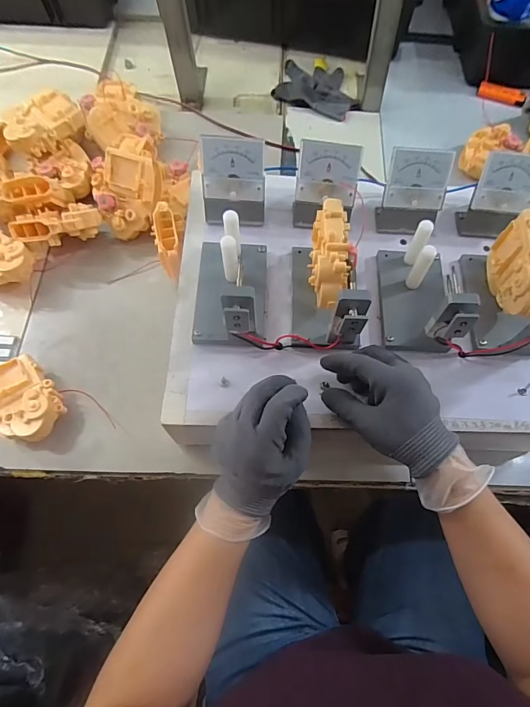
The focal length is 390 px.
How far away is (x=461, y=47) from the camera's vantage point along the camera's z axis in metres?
0.735

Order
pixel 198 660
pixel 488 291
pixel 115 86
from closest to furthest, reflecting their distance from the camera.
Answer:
pixel 198 660 < pixel 488 291 < pixel 115 86

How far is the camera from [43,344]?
19.49 inches

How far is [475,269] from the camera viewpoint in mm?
433

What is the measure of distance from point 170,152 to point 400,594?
28.28 inches

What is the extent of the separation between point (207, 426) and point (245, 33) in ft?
2.481

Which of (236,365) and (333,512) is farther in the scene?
(333,512)

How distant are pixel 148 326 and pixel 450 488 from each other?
39.0cm

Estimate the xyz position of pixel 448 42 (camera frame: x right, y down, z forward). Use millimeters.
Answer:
(332, -544, 760)

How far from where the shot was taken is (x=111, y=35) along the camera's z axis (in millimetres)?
808

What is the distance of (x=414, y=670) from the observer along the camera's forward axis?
9.23 inches

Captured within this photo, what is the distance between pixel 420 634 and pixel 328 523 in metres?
0.537

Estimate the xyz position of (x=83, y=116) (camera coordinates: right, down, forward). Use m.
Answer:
(-0.246, -0.318, 0.613)

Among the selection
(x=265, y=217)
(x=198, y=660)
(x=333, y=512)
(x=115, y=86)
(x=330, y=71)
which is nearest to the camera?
(x=198, y=660)

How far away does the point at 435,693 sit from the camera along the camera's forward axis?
209mm

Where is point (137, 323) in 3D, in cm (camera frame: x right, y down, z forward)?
(-15.6, -3.1, 50.9)

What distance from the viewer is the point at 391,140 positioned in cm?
68.9

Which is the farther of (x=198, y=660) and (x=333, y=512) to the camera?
(x=333, y=512)

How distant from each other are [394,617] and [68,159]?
2.466ft

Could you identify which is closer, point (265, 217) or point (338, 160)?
point (338, 160)

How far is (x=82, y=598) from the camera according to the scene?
68.9 centimetres

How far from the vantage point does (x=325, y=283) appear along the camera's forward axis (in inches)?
13.87

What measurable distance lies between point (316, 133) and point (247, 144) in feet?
0.954
